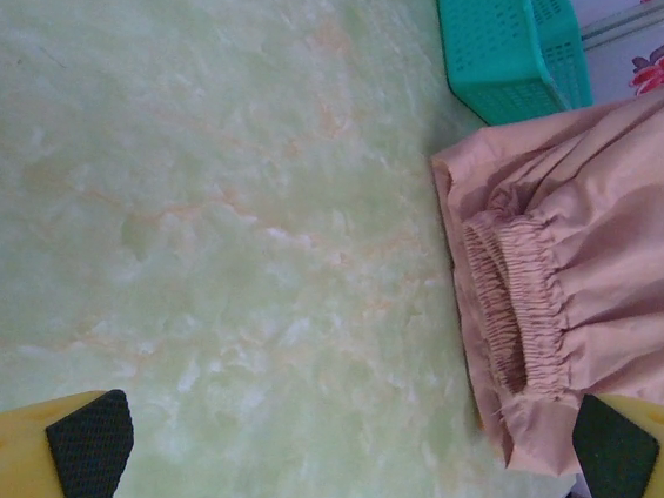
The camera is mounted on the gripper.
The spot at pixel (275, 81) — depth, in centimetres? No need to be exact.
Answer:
About 28 cm.
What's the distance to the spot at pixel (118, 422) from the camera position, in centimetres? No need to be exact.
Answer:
About 9 cm.
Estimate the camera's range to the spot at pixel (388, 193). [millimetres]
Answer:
About 366 mm.
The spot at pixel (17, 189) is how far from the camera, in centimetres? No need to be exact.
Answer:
About 16 cm.
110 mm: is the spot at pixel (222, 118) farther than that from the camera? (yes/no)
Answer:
Yes.
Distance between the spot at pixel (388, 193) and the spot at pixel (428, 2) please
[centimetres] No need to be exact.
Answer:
About 28 cm.
